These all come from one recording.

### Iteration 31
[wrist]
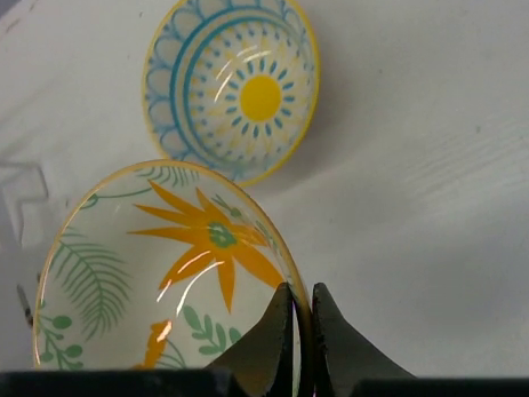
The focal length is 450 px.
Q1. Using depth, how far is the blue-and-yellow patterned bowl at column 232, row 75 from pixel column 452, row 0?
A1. 15 cm.

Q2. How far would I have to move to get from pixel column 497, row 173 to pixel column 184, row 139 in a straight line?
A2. 20 cm.

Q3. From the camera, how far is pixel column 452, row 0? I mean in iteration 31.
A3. 27 cm.

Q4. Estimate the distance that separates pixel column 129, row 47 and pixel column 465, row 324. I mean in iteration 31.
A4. 32 cm.


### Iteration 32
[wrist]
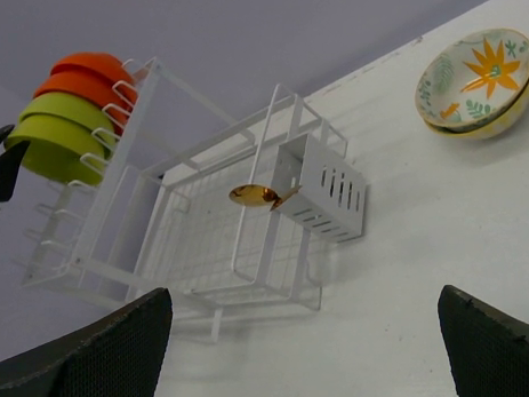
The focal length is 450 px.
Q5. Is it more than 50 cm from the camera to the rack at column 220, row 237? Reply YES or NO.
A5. YES.

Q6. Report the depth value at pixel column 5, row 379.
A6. 8 cm.

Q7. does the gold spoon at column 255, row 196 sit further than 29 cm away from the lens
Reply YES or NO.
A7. YES.

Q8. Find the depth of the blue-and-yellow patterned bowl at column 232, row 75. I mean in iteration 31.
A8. 32 cm.

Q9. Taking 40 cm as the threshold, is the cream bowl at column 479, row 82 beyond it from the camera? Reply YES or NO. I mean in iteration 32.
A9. YES.

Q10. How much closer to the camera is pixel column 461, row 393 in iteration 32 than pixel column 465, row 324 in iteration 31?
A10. 14 cm.

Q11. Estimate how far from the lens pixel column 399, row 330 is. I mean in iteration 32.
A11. 44 cm.

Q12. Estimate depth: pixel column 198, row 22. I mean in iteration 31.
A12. 30 cm.

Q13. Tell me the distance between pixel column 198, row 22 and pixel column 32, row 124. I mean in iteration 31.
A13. 21 cm.

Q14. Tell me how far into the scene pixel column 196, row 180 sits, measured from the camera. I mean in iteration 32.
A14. 85 cm.

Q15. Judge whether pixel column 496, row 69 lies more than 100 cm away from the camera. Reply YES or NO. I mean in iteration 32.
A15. NO.

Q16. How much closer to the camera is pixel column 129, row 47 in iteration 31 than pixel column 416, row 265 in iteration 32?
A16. 8 cm.

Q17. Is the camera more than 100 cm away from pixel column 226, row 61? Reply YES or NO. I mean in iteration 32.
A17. NO.

